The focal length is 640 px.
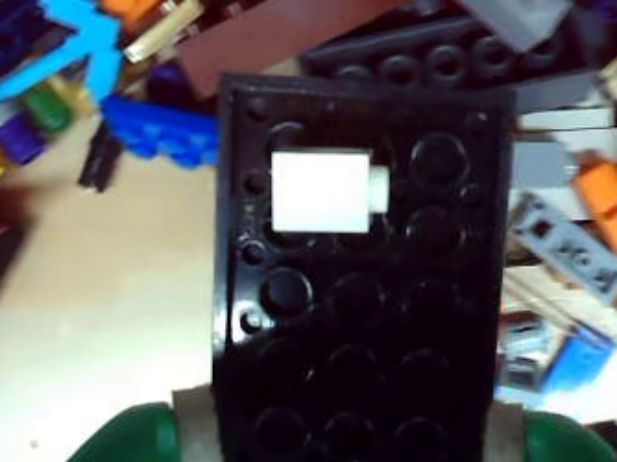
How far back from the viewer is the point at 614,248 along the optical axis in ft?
0.513

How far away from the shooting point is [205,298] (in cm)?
17.5

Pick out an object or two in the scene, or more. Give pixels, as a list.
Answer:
- black Lego plate (357, 272)

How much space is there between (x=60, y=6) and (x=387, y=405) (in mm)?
119

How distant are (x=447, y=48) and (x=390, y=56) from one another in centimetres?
1.4

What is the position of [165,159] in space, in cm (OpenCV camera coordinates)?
(-3.7, -1.9, 17.5)

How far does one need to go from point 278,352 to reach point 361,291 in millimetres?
20

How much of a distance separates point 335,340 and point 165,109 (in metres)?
0.079

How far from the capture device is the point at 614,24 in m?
0.151

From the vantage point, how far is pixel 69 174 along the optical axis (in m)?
0.180

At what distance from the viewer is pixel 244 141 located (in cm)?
12.1

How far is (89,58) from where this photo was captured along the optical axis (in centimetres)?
16.7

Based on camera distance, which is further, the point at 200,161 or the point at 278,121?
the point at 200,161

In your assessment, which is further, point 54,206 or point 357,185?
point 54,206

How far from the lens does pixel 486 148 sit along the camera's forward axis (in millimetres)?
114

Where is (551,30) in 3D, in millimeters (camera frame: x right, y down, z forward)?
(54, -45, 142)

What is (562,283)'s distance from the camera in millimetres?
163
